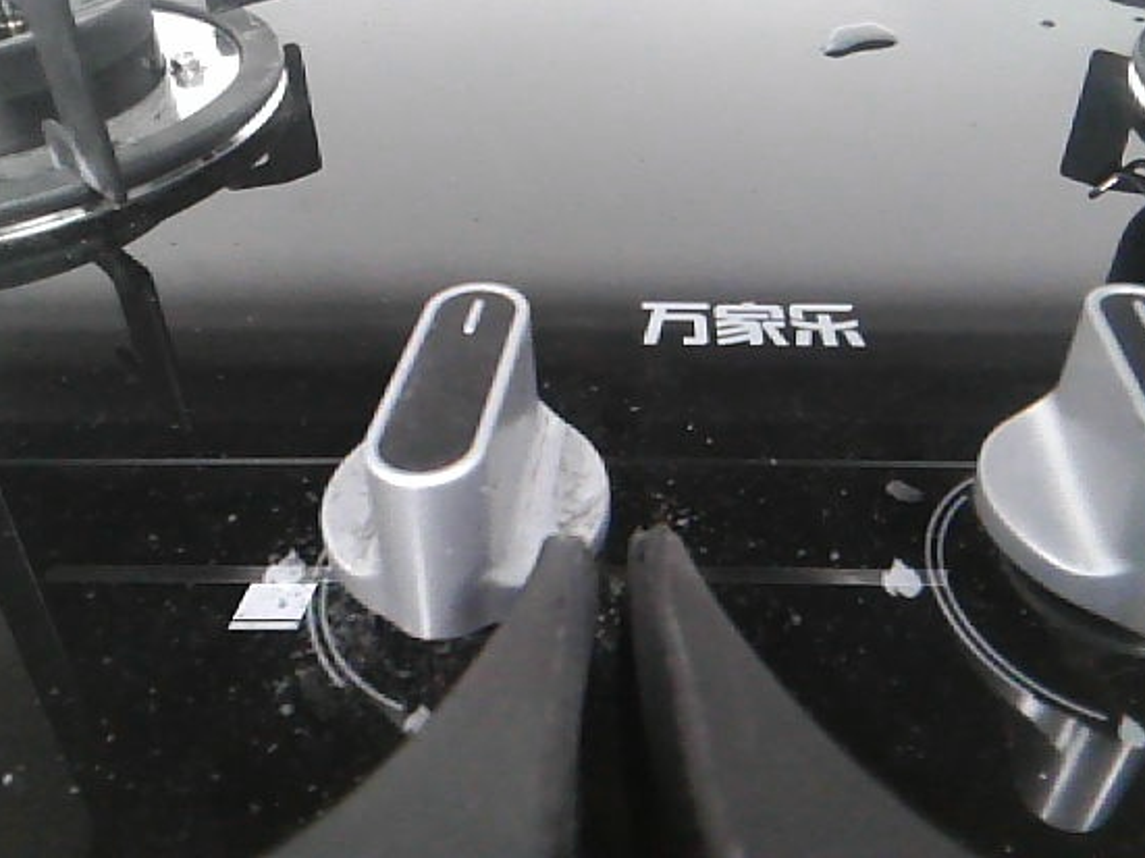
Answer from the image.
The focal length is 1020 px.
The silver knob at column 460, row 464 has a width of 3.7 cm.
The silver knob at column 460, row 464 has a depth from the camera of 12.6 cm.
